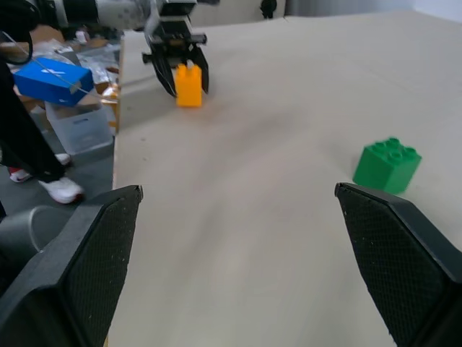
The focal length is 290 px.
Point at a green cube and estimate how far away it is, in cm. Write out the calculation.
Pixel: (388, 165)
Endpoints: (361, 155), (413, 174)
Size in pixels = sqrt((413 - 361)^2 + (174 - 155)^2) = 55 px
Physical size ≈ 4.3 cm
Depth = focal length * physical size / size in pixels = 290 * 4.3 / 55 = 22.7 cm
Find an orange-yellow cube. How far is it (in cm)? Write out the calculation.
Pixel: (189, 84)
Endpoints: (188, 66), (188, 107)
Size in pixels = 107 - 66 = 41 px
Physical size ≈ 4.9 cm
Depth = focal length * physical size / size in pixels = 290 * 4.9 / 41 = 34.7 cm
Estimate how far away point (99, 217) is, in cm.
7.1
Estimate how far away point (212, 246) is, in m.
0.208
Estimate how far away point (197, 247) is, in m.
0.207
